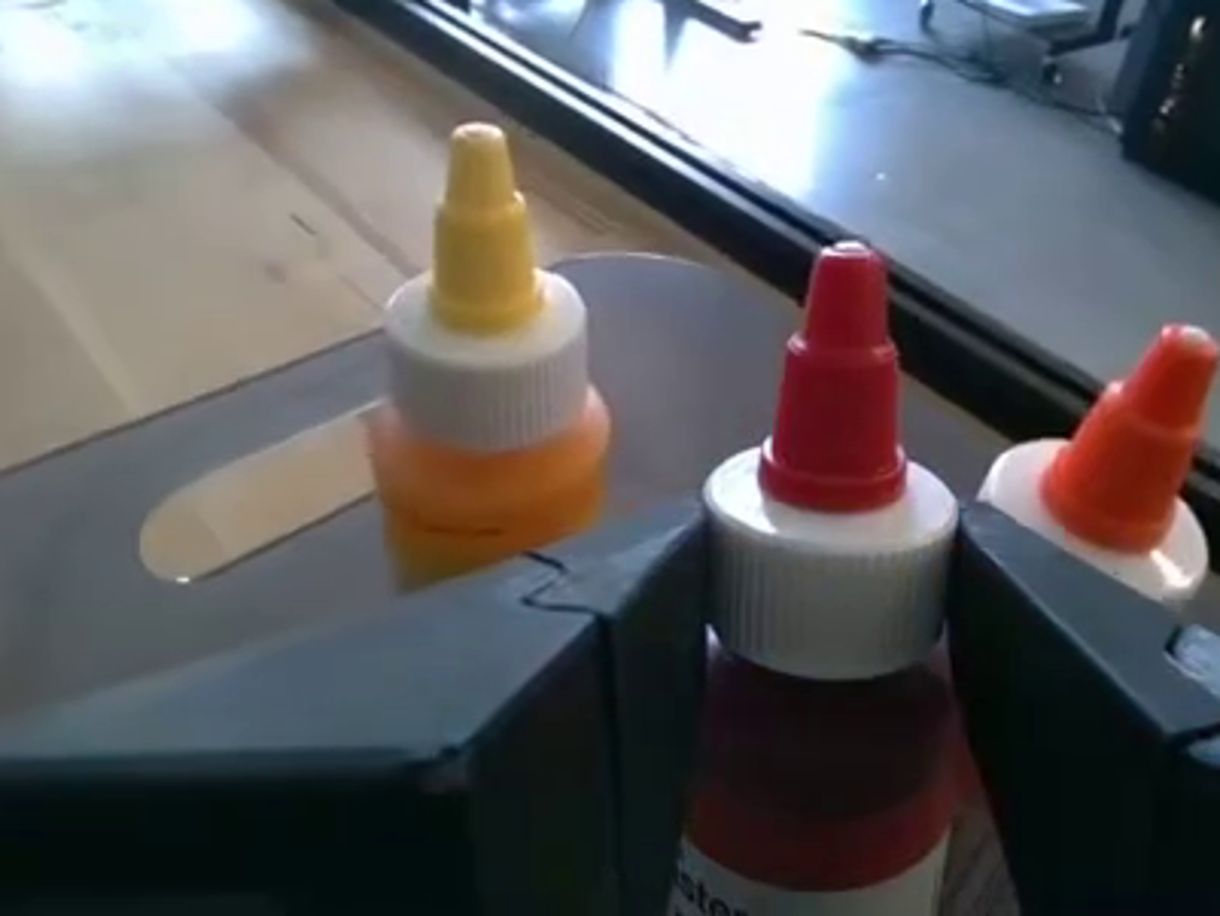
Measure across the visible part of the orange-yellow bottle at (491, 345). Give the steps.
True span ≈ 2.6 cm
Endpoints: (389, 367), (585, 325)
Apparent span = √((585 − 389)² + (367 − 325)²) = 200 px
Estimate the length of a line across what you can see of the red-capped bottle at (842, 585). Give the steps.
True span ≈ 2.3 cm
Endpoints: (712, 575), (943, 593)
Apparent span = √((943 − 712)² + (593 − 575)²) = 232 px
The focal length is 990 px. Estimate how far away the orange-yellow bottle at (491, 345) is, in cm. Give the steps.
Depth = focal length × true span / apparent span = 990 × 2.6 / 200 = 12.9 cm
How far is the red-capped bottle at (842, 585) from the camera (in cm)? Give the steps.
Depth = focal length × true span / apparent span = 990 × 2.3 / 232 = 9.8 cm
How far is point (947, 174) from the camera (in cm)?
240.5
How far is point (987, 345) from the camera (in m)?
0.299
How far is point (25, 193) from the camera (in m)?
0.321
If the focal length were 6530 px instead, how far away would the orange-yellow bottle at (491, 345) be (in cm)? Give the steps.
Depth = focal length × true span / apparent span = 6530 × 2.6 / 200 = 84.9 cm
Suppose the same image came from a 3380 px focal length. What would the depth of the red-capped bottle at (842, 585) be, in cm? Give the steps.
Depth = focal length × true span / apparent span = 3380 × 2.3 / 232 = 33.5 cm
